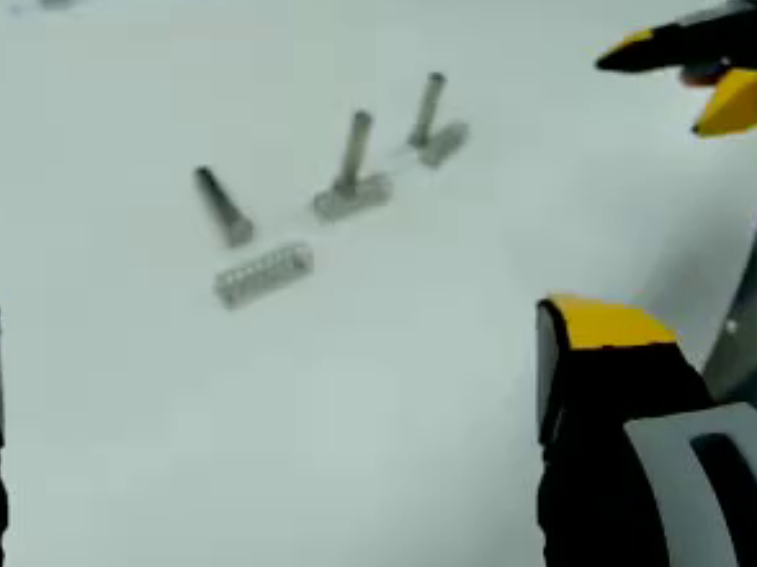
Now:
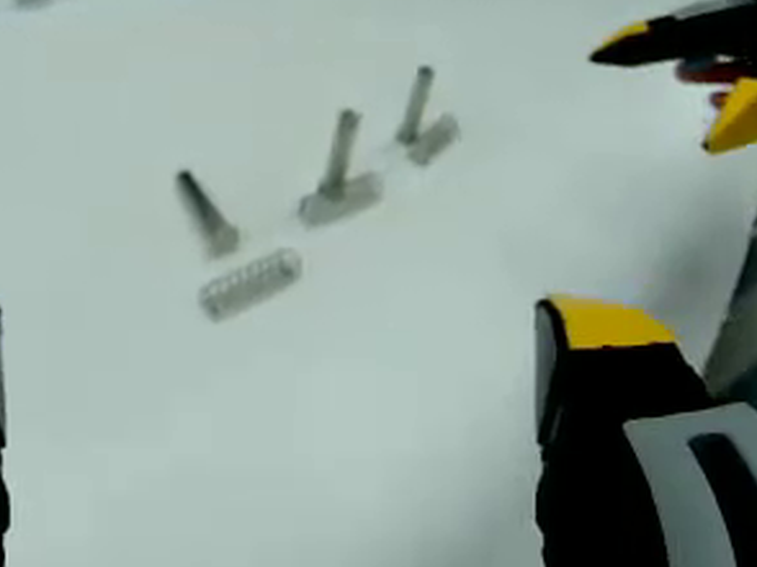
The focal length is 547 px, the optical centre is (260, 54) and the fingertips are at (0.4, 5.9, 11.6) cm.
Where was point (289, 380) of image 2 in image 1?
[299, 368]
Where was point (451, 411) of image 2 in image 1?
[454, 405]
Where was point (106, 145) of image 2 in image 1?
[125, 142]
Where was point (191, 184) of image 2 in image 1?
[209, 178]
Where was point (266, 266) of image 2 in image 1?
[280, 259]
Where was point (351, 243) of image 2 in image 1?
[362, 240]
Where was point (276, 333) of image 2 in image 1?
[285, 329]
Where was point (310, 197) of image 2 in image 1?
[324, 193]
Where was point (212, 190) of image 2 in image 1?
[228, 185]
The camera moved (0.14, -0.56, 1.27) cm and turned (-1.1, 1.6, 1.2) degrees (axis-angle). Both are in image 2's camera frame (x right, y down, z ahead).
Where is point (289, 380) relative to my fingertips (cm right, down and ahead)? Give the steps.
In image 1: (299, 368)
Lens distortion: too large to triangulate
Estimated depth ≈ 21.4 cm
Right of the camera ≈ 1.3 cm
Down from the camera ≈ 14.6 cm
Offset = (right, down, depth) - fingertips = (1.3, 14.6, 21.4) - (0.4, 5.9, 11.6) = (0.9, 8.7, 9.8) cm
Between the fingers? no
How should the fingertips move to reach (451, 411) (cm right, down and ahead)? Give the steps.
In image 1: (454, 405)
Lens distortion: too large to triangulate
Estimated depth ≈ 20.0 cm
Right of the camera ≈ 8.7 cm
Down from the camera ≈ 16.3 cm
Offset = (right, down, depth) - fingertips = (8.7, 16.3, 20.0) - (0.4, 5.9, 11.6) = (8.3, 10.4, 8.4) cm
Between the fingers? no
